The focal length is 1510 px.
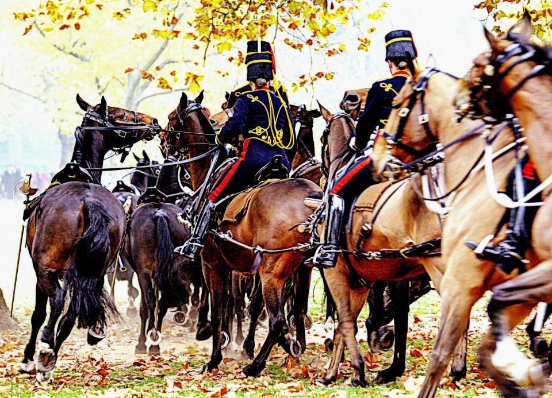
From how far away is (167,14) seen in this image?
974 inches

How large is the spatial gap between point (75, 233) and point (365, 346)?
546 centimetres

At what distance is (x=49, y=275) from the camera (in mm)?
17344

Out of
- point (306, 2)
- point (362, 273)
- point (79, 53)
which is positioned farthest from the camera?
point (79, 53)

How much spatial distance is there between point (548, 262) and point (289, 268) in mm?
8399

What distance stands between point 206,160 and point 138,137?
1.18m

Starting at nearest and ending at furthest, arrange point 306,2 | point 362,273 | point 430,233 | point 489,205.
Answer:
point 489,205
point 430,233
point 362,273
point 306,2

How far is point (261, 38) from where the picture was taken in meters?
22.0

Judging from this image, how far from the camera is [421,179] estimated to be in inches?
483

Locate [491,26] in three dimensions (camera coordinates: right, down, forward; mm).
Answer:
(3804, -3039, 26531)

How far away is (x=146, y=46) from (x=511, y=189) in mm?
41303

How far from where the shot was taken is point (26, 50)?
55.5 m

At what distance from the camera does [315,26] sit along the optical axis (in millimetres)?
24969

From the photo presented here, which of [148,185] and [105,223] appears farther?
[148,185]

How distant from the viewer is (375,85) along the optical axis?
1470 centimetres

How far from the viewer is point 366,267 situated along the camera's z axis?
1441 centimetres

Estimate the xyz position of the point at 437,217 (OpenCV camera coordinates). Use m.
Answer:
(1.29, 0.15, 11.98)

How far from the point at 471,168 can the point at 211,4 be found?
43.7 ft

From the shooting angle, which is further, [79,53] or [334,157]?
[79,53]

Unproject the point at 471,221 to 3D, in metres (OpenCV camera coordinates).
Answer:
(1.31, 0.15, 10.08)

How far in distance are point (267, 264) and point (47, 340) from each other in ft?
8.49

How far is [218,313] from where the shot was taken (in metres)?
18.9
